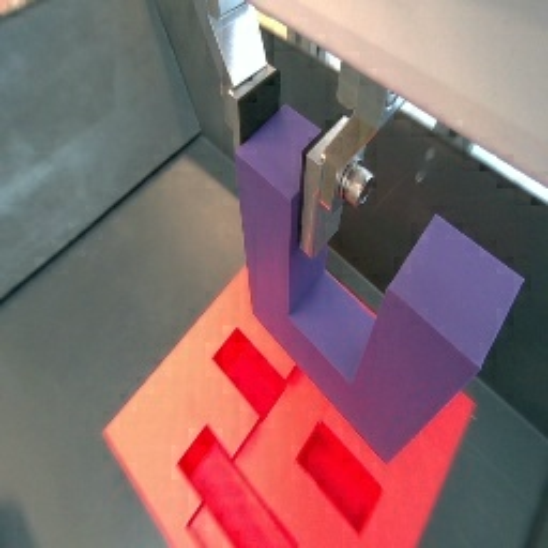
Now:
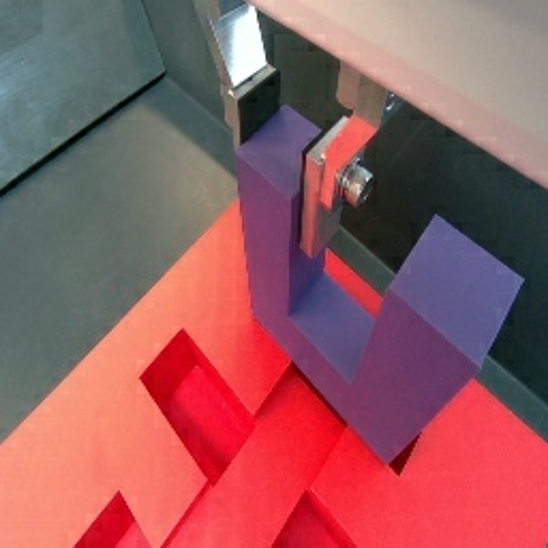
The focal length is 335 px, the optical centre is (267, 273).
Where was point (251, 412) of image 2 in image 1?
[284, 376]
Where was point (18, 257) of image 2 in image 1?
[104, 279]
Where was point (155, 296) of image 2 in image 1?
[217, 306]
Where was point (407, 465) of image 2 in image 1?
hidden
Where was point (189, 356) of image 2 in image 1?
[238, 346]
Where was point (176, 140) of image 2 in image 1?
[213, 187]
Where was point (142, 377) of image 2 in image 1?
[213, 358]
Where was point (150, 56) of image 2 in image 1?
[190, 120]
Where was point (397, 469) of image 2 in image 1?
hidden
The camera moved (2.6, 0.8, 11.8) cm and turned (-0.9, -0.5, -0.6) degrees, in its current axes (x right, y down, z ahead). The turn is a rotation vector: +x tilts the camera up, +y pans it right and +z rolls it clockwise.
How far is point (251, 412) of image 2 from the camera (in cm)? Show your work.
Same point in image 1: (284, 376)
Lens distortion: small, but non-square pixels can throw off triangulation
Depth by eye ≈ 18.8 cm
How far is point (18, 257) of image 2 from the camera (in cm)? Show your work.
Same point in image 1: (104, 279)
Lens distortion: small
Corrected for the turn = (104, 279) rotated by (0.9, 0.5, 0.6) degrees = (108, 272)
Parallax in x = 108 − 18 = 90 px
Pixels from centre = 108 − 267 = -159 px
Depth = (focal length × move right − pixels from centre × move ahead) ÷ parallax = (335 × 2.6 − (-159) × 11.8) ÷ 90 = (871 − (-1876.2)) ÷ 90 = 2747.2 ÷ 90 = 30.5 cm
